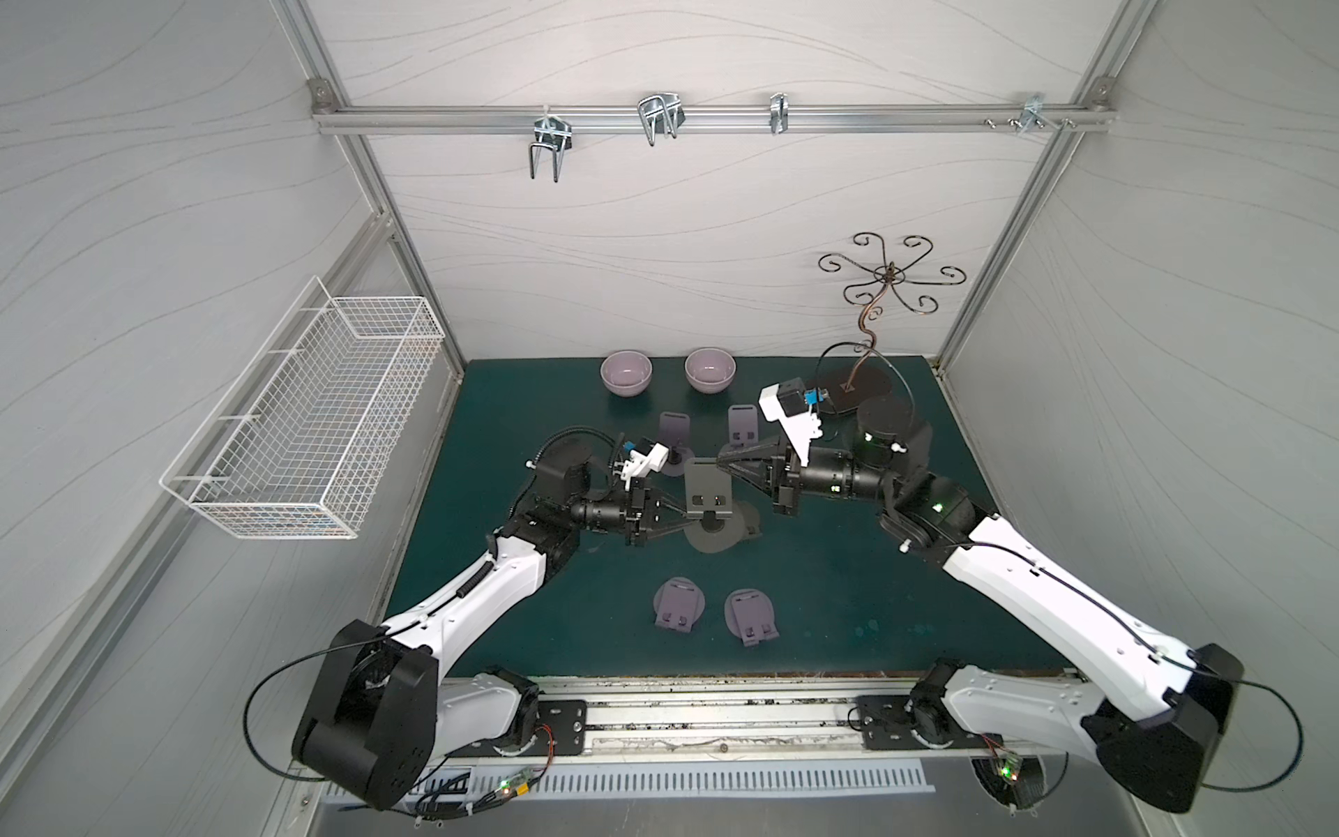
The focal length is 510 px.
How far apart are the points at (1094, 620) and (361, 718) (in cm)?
62.4
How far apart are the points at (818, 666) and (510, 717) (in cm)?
46.5
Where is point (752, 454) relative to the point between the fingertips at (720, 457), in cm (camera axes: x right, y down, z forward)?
3.6, -0.6, -3.3
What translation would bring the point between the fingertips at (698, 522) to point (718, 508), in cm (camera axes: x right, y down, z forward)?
2.4, -3.0, -5.3
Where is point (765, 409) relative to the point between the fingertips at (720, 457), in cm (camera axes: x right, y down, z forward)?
4.4, -5.8, -7.4
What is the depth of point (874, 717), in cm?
75.5
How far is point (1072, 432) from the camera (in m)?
0.809
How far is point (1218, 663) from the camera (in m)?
0.406
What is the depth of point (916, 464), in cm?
51.4
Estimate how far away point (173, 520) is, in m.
0.535
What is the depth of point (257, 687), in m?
0.405
